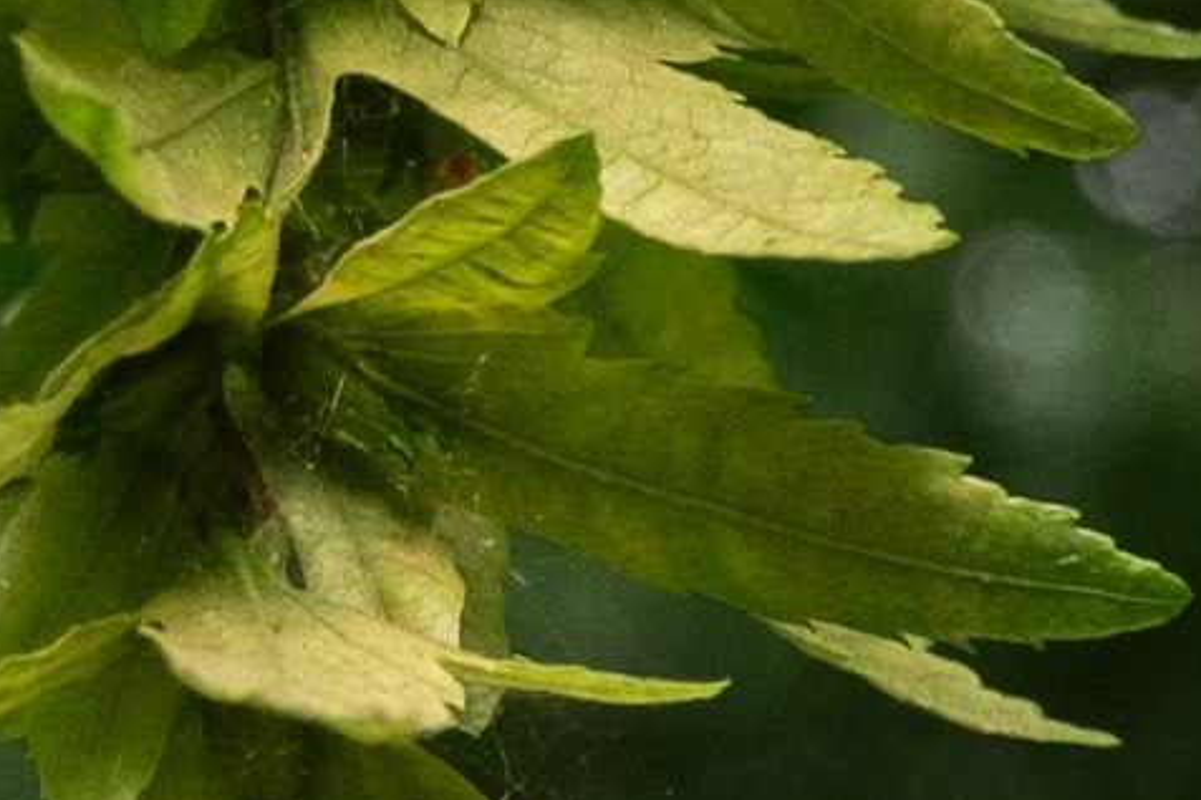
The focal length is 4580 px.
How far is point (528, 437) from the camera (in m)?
0.187
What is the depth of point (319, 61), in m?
0.192
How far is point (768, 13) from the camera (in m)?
0.191
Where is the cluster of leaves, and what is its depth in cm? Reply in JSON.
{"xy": [276, 46], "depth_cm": 19.6}
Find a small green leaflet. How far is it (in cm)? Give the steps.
Position in the image: (748, 495)
Edge pixels: (354, 364), (1171, 617)
Apparent span = √((1171 − 354)² + (617 − 364)²) = 855 px
Physical span ≈ 3.4 cm
Distance = focal length × physical span ÷ apparent span = 4580 × 3.4 ÷ 855 = 18.2 cm
